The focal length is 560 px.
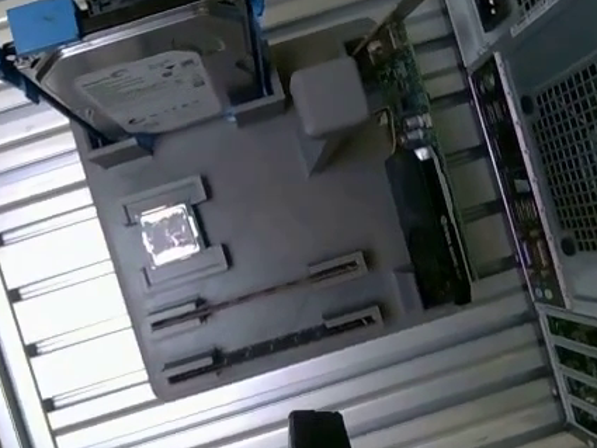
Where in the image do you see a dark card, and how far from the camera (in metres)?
[431,231], 0.309 metres

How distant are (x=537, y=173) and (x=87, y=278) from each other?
0.959 feet

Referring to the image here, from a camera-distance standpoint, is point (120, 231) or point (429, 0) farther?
point (429, 0)

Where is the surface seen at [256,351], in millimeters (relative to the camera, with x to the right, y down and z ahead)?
(-28, 86, 367)

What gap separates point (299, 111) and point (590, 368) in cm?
23.0

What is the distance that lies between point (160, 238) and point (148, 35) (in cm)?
15.3

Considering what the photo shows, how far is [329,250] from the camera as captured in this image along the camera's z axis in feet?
1.215

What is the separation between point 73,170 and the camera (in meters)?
0.374

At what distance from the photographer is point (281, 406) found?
374 millimetres

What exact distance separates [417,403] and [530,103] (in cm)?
20.5

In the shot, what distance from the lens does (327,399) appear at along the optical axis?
14.75 inches

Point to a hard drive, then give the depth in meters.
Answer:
[143, 70], 0.264 meters

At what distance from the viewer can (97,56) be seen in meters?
0.237

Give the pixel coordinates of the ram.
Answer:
[266,343]

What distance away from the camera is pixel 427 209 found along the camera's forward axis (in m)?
0.307

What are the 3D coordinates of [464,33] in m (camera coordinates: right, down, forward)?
(0.109, -0.126, 0.378)

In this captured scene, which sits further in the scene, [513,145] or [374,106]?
[374,106]

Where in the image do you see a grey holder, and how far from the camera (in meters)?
[264,215], 0.370 meters

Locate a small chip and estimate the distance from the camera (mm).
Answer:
[167,232], 357 mm

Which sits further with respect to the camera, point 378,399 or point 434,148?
point 378,399

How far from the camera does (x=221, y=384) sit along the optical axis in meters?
0.370

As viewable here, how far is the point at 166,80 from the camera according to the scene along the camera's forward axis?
282mm
